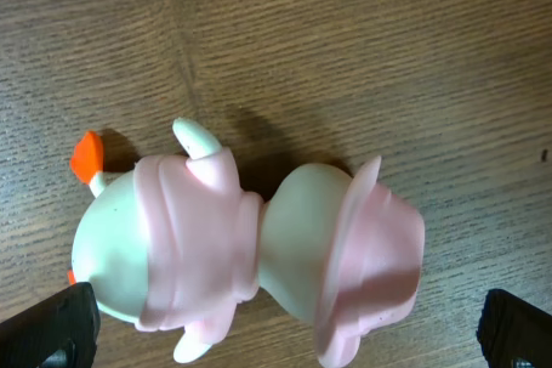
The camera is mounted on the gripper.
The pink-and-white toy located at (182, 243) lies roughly thirty-six millimetres from the fingertips.
